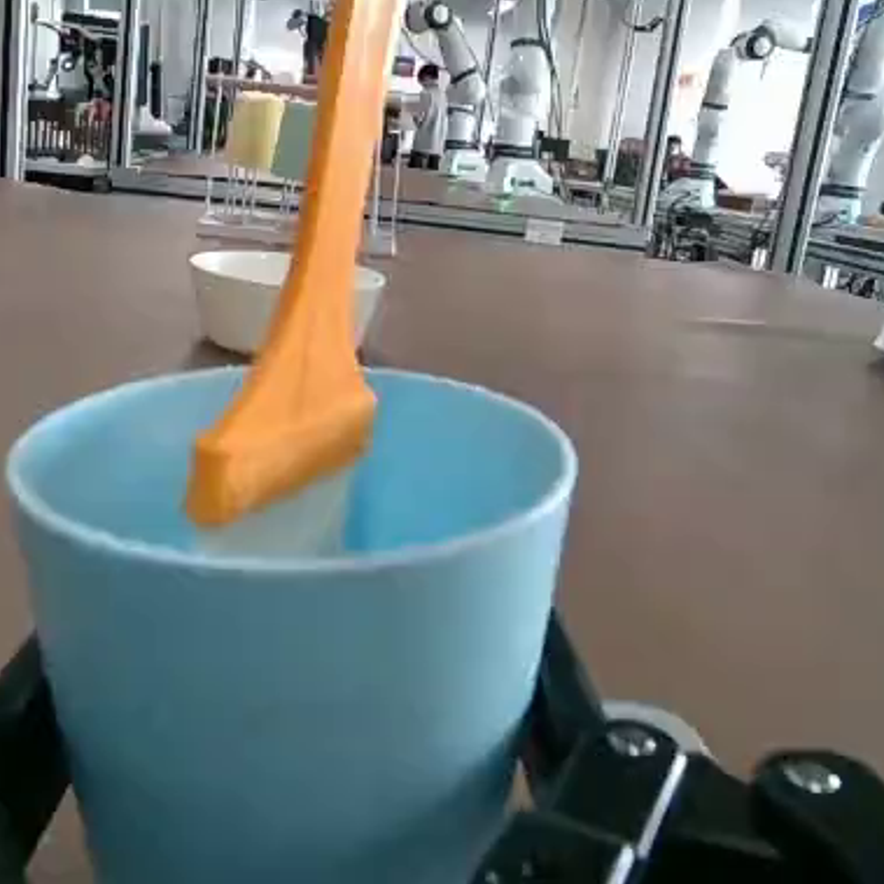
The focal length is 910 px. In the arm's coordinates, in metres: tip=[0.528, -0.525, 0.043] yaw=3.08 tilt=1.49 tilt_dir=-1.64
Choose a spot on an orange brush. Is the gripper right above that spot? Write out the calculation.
Orange brush: pixel (299, 421)
Going straight down, the gripper lands at: (310, 632)
Gap right in the image ≈ -0.004 m
Gap up in the image ≈ -0.023 m, after correcting for the viewing angle (in raw pixels, the point is above the landing spot)
Image right, in the arm's axes = (cos(yaw), sin(yaw)) = (cos(3.08), sin(3.08)) = (-0.998, 0.062)
Image up, in the arm's axes = (-sin(yaw), cos(yaw)) = (-0.062, -0.998)
Move = gap right * image right + gap up * image up = -0.004 * (-0.998, 0.062) + (-0.023) * (-0.062, -0.998) = (0.005, 0.023) m
Goal = tip + move = (0.528, -0.525) + (0.005, 0.023) = (0.533, -0.502) m
Distance to move = sqrt(0.005^2 + 0.023^2) = 0.024 m
Lined up (within 0.02 m)? 0.024 >= 0.02, so no
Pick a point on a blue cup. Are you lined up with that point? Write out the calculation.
Blue cup: pixel (278, 721)
Going straight down, the gripper lands at: (310, 632)
Gap right in the image ≈ -0.001 m
Gap up in the image ≈ -0.056 m
Image right, in the arm's axes = (cos(yaw), sin(yaw)) = (cos(3.08), sin(3.08)) = (-0.998, 0.062)
Image up, in the arm's axes = (-sin(yaw), cos(yaw)) = (-0.062, -0.998)
Move = gap right * image right + gap up * image up = -0.001 * (-0.998, 0.062) + (-0.056) * (-0.062, -0.998) = (0.004, 0.056) m
Goal = tip + move = (0.528, -0.525) + (0.004, 0.056) = (0.532, -0.469) m
Distance to move = sqrt(0.004^2 + 0.056^2) = 0.056 m
Lined up (within 0.02 m)? 0.056 >= 0.02, so no
